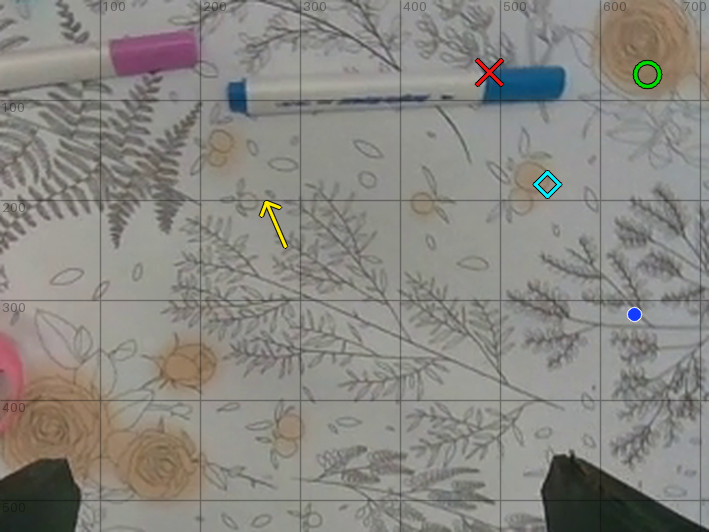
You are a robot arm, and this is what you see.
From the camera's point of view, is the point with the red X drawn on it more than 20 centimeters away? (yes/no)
Yes.
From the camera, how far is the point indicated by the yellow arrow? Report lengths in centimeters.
32.1 centimeters.
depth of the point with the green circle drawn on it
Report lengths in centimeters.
33.5 centimeters.
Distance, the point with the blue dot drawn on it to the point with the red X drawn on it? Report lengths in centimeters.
10.6 centimeters.
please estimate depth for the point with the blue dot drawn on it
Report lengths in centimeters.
33.0 centimeters.
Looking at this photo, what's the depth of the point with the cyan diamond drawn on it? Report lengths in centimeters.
33.0 centimeters.
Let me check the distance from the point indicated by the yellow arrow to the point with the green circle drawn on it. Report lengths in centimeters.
15.1 centimeters.
